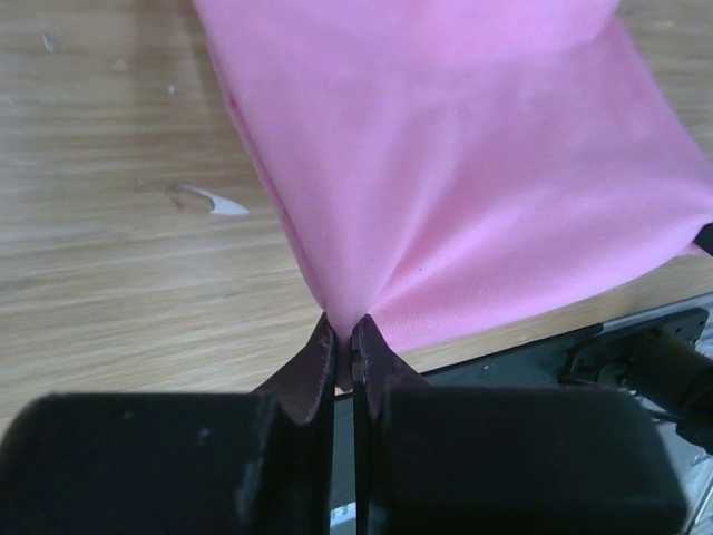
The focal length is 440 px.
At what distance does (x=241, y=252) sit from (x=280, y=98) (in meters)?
0.084

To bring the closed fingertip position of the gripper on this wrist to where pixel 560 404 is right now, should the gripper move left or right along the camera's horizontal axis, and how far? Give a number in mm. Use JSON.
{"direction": "right", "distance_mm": 19}

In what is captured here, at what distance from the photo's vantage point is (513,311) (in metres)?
0.189

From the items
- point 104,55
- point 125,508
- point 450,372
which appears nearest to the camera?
point 125,508

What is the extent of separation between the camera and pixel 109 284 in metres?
0.211

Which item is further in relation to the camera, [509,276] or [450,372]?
[450,372]

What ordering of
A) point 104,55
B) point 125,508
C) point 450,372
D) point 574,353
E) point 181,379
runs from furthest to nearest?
point 574,353
point 450,372
point 181,379
point 104,55
point 125,508

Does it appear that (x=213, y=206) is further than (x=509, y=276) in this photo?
Yes

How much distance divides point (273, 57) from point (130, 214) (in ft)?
0.318

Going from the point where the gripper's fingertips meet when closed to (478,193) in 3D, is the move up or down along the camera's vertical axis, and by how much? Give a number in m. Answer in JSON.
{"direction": "up", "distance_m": 0.054}

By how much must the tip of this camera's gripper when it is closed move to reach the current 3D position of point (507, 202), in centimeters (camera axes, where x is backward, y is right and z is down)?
(-5.1, 7.2, -4.9)

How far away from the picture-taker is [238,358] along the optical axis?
257 millimetres

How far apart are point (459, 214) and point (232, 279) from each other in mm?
125

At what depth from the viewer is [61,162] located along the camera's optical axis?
184mm

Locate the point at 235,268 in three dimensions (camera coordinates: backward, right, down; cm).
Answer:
(-23.5, -6.5, -0.1)

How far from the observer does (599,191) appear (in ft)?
0.697

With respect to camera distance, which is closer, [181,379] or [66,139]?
[66,139]

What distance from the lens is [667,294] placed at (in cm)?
43.3

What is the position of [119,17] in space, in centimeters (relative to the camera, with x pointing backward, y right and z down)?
(-17.3, -9.5, -10.1)

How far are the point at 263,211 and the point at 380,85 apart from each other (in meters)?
0.086

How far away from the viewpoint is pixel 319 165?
17.9 cm

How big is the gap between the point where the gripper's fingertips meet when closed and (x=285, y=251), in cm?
10.4

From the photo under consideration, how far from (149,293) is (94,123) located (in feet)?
0.274

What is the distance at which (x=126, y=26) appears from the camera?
17.5cm

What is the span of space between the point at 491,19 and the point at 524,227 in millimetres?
118

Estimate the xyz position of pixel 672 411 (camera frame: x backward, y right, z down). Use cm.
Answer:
(-37.9, 27.6, 12.4)

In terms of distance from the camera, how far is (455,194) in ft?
0.655
